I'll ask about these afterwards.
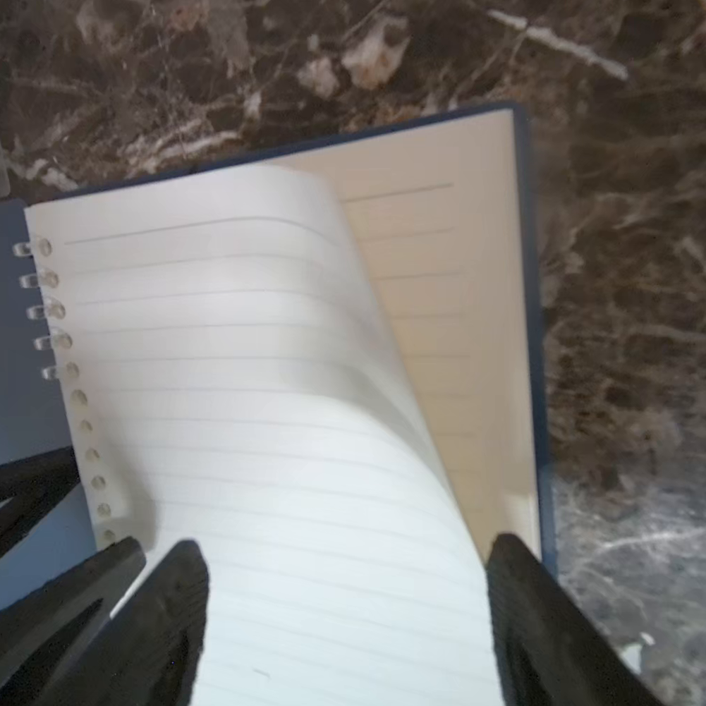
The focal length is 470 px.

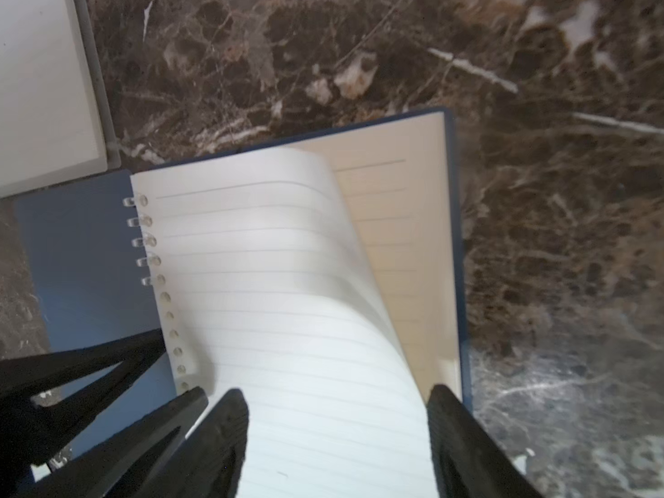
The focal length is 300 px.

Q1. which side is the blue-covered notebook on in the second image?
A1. left

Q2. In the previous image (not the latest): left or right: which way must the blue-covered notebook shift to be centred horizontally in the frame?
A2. right

